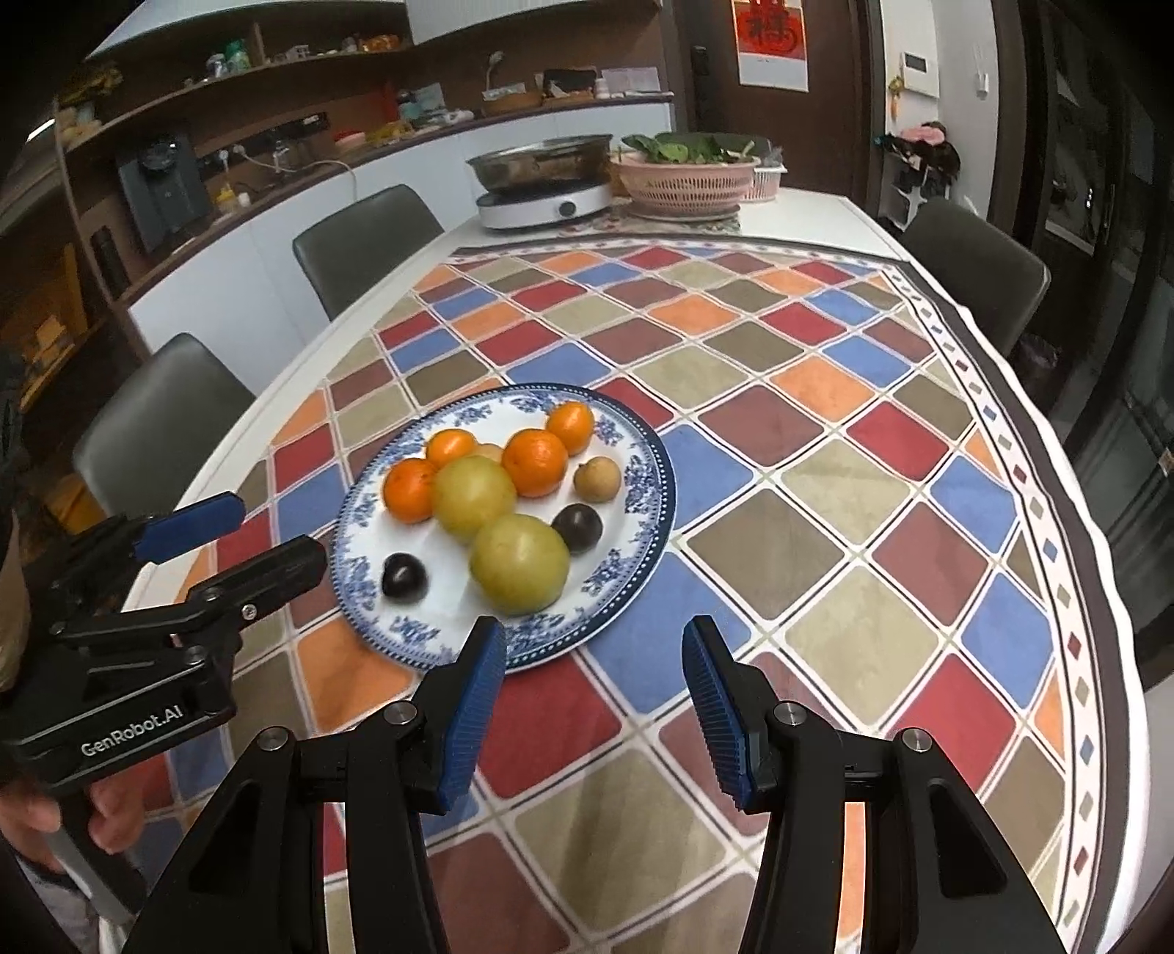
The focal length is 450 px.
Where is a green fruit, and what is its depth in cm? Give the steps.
Pixel: (519, 561)
Opposite edges: (492, 522), (549, 604)
Size in the image = √((549 − 492)² + (604 − 522)²) = 100 px
True size ≈ 4.7 cm
Distance from the camera = focal length × true size / size in the image = 450 × 4.7 / 100 = 21.1 cm
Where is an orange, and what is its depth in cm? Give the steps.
Pixel: (536, 455)
Opposite edges: (519, 431), (553, 490)
Size in the image = √((553 − 519)² + (490 − 431)²) = 68 px
True size ≈ 4.0 cm
Distance from the camera = focal length × true size / size in the image = 450 × 4.0 / 68 = 26.5 cm
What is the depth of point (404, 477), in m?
0.252
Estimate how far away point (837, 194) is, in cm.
158.6
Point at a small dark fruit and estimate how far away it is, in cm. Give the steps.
Pixel: (580, 528)
Opposite edges: (565, 507), (593, 545)
Size in the image = √((593 − 565)² + (545 − 507)²) = 47 px
True size ≈ 2.4 cm
Distance from the camera = focal length × true size / size in the image = 450 × 2.4 / 47 = 23.0 cm
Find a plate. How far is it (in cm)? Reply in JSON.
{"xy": [425, 634], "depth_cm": 21.4}
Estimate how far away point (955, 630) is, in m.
0.181
